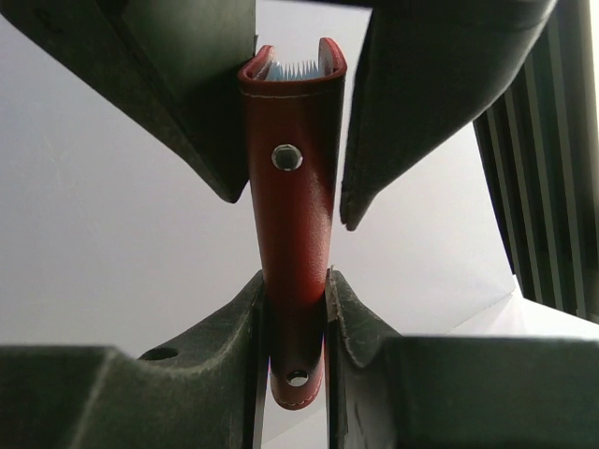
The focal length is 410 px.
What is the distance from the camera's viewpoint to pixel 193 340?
82 mm

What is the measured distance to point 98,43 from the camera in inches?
2.91

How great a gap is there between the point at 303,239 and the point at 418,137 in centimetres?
4.1

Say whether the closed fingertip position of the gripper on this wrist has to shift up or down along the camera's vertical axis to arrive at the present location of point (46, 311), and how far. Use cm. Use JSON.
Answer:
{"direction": "down", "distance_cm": 10.8}

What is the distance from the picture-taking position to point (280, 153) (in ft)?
0.297

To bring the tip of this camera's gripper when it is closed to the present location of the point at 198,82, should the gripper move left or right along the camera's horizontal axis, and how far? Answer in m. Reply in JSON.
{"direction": "left", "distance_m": 0.022}

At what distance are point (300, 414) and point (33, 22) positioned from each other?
2.756 feet

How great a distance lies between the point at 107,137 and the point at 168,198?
119 mm

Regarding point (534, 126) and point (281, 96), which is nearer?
point (281, 96)

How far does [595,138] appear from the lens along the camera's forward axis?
235.4 centimetres

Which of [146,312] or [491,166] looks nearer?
[146,312]

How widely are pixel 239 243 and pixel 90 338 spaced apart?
0.268 meters

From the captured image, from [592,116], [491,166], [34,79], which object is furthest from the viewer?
[491,166]

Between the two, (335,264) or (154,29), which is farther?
(335,264)

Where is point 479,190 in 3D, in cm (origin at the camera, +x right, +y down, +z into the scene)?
(37.7, -7.1, 82.9)

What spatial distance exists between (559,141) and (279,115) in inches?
119.51

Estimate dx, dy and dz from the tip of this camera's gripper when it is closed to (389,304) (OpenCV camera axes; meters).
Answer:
(0.185, 0.143, 0.666)

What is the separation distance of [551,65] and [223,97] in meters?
2.975

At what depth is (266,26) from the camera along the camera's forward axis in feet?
1.999

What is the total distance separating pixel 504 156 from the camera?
2.937 metres

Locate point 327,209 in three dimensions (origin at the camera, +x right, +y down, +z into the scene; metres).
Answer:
(0.007, -0.004, 0.104)

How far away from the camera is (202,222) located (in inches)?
25.74

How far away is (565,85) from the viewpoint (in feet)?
7.897

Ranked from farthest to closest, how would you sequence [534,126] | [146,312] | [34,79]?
[534,126]
[146,312]
[34,79]

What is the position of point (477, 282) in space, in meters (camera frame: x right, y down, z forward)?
(0.401, 0.131, 0.889)

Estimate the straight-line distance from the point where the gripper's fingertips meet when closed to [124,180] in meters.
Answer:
0.526

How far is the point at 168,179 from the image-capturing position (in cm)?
62.2
